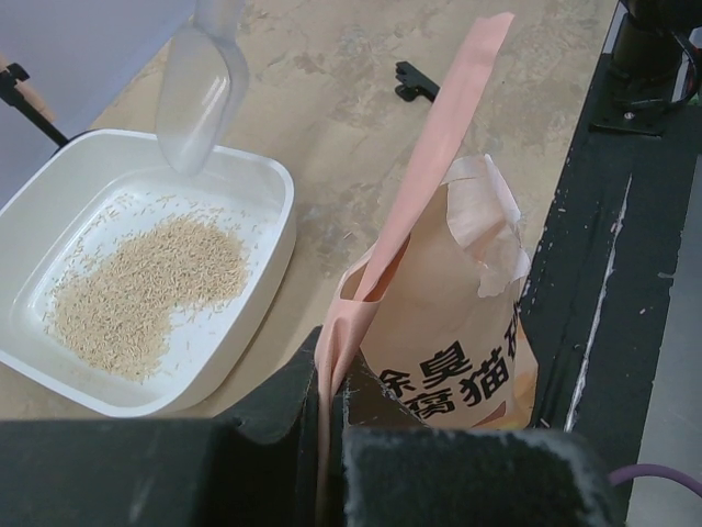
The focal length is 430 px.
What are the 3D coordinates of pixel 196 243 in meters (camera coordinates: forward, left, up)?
(0.503, 0.190, 0.028)

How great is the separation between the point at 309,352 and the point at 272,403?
1.31 inches

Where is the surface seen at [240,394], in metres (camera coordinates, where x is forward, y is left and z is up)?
(0.401, 0.111, -0.120)

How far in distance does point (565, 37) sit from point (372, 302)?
60.2 centimetres

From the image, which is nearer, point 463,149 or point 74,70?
point 463,149

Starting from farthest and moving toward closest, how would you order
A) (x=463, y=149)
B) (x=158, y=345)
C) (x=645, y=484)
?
(x=463, y=149)
(x=158, y=345)
(x=645, y=484)

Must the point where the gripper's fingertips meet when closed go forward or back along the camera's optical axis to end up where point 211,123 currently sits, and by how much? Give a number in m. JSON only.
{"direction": "forward", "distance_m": 0.166}

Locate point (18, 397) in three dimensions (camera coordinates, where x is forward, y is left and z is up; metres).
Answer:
(0.456, 0.367, -0.141)

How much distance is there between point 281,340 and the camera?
42.1cm

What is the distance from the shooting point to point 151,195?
22.13 inches

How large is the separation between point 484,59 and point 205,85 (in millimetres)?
270

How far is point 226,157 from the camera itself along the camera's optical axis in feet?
1.501

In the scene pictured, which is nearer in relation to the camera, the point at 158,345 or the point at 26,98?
the point at 158,345

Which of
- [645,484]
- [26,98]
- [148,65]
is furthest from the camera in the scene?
[148,65]

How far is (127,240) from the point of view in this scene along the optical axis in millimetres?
530

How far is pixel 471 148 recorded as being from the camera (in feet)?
1.600

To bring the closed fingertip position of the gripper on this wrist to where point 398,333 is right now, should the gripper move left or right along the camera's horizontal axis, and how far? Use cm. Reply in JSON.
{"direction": "right", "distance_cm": 2.3}

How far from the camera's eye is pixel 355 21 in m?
0.666

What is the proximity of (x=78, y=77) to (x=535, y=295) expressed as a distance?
2.490 feet

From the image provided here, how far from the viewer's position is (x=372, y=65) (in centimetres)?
60.2

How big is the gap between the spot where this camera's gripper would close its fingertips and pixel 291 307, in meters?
0.295

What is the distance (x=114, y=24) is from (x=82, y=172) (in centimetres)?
33.6

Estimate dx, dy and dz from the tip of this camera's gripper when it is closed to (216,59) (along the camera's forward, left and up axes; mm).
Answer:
(144, 89, 167)

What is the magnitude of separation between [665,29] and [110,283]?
640 millimetres

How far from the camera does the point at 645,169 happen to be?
41.8cm

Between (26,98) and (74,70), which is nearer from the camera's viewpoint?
(26,98)

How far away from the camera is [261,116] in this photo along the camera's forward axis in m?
0.600
